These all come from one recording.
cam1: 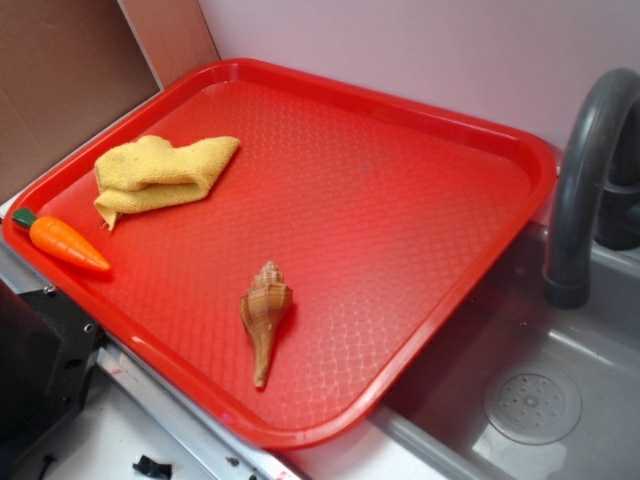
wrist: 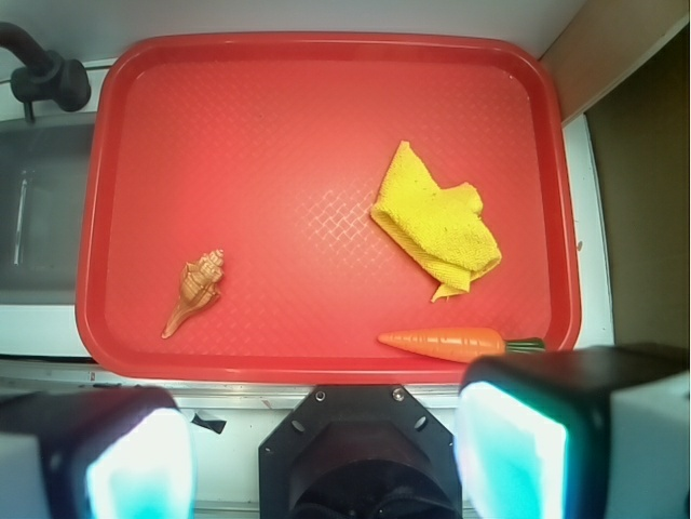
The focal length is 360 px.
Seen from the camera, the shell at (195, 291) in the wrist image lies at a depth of 282 mm.
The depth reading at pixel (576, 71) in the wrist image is 301 mm.
